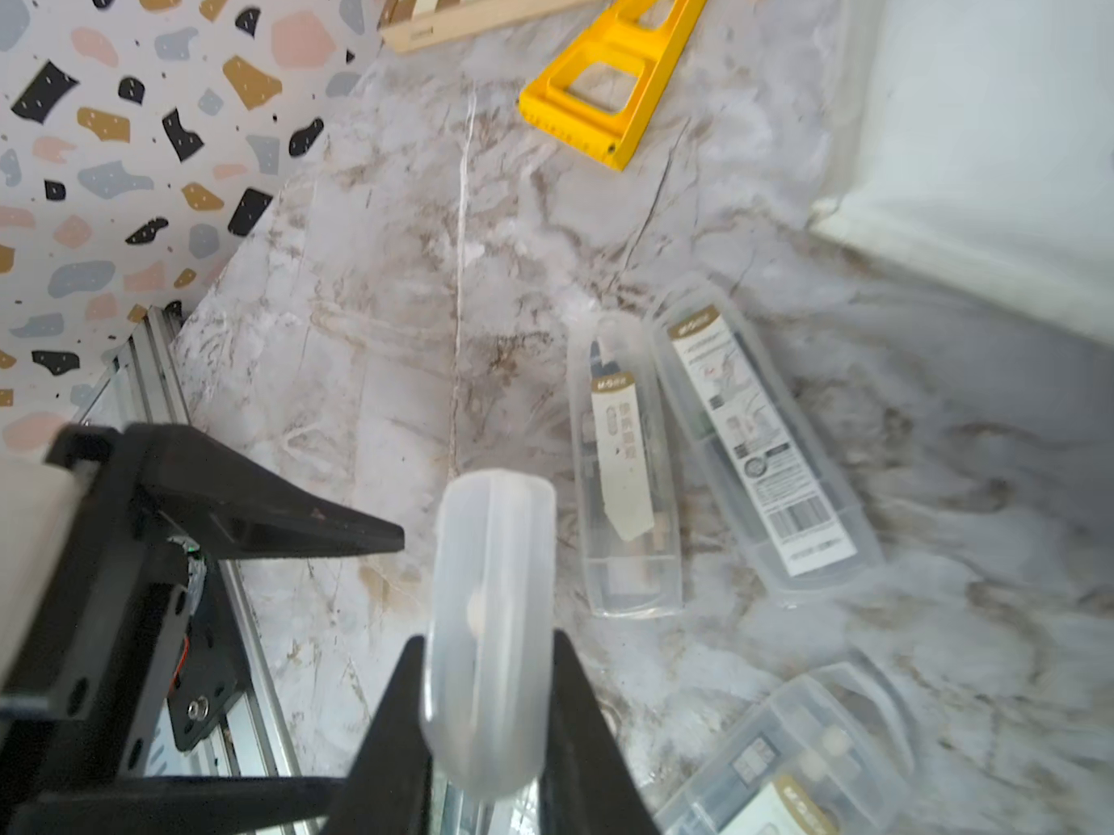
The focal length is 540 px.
The white label at (781, 484) appears at a camera distance of 0.22 m.
